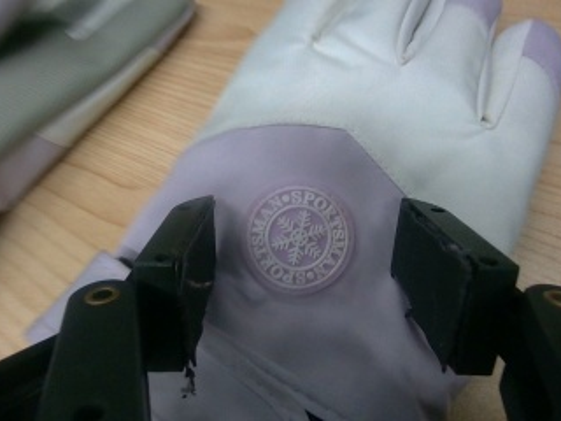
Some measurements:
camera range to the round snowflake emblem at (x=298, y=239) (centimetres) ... 9.4
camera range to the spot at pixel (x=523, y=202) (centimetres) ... 9.8
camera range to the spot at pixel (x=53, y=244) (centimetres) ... 14.8
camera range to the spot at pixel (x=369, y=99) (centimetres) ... 10.5
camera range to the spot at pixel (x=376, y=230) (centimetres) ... 9.5
